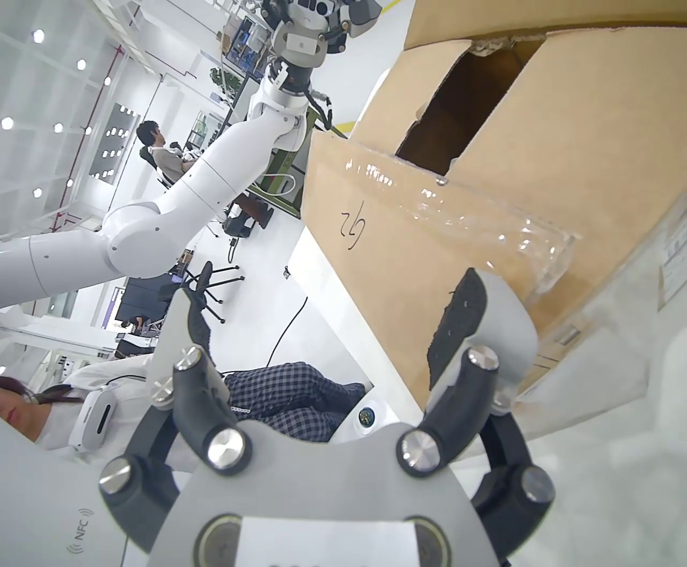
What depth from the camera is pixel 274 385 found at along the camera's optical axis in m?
0.799

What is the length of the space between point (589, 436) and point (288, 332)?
1768mm

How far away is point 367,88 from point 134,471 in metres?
2.729

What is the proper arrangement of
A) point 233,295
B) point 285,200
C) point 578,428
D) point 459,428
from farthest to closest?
point 233,295 → point 285,200 → point 578,428 → point 459,428

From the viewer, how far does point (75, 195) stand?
492.9cm

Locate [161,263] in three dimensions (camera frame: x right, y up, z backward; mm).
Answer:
(-279, 16, -414)

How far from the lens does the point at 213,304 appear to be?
3502 millimetres

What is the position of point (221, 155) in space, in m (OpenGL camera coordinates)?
(-0.175, 0.186, -0.400)

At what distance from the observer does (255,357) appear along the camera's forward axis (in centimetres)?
211.1

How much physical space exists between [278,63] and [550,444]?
53.8cm

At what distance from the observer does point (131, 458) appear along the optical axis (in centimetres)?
6.3

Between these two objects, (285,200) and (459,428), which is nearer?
(459,428)

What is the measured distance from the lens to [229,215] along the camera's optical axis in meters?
3.477

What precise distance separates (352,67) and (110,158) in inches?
209.59

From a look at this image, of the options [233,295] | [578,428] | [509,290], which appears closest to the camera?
[509,290]

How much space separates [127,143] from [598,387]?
7164 millimetres

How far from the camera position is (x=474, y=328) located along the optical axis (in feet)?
0.257

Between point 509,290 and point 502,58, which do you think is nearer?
point 509,290

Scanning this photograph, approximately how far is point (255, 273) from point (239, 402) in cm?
213.3

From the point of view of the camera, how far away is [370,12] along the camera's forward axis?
0.972 feet

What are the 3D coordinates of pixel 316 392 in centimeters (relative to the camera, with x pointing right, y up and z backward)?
(-5.2, -38.0, -81.5)

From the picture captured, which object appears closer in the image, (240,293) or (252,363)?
(252,363)

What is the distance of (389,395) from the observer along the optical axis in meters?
0.356
